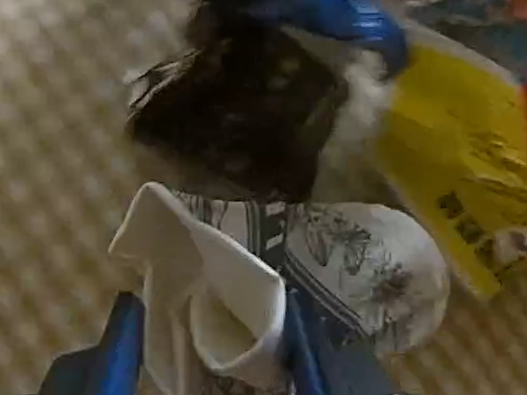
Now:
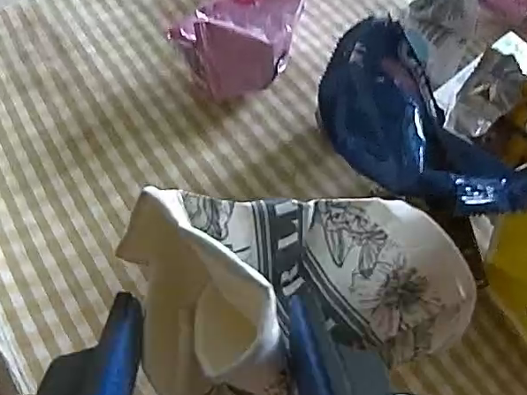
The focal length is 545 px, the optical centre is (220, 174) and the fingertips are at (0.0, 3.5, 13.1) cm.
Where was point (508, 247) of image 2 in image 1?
[412, 107]
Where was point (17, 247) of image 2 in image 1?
out of view
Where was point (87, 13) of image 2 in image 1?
out of view
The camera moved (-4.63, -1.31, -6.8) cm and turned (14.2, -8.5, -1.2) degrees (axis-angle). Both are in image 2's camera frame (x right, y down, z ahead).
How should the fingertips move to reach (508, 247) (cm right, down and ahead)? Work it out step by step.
Match in image 1: (412, 107)
Lens distortion: too large to triangulate
Depth by eye ~ 20.7 cm
Right of the camera ~ 12.3 cm
Down from the camera ~ 3.1 cm
From the fingertips = (right, down, depth) - fingertips = (12.3, 3.1, 20.7) - (0.0, 3.5, 13.1) = (12.3, -0.4, 7.6) cm
Is that point where the fingertips would close? no
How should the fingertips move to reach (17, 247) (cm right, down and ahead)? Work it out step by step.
Match in image 1: out of view, so can't triangulate
Depth by eye ~ 23.1 cm
Right of the camera ~ -9.1 cm
Down from the camera ~ 3.3 cm
From the fingertips = (right, down, depth) - fingertips = (-9.1, 3.3, 23.1) - (0.0, 3.5, 13.1) = (-9.1, -0.2, 10.0) cm
Is that point where the fingertips would close? no
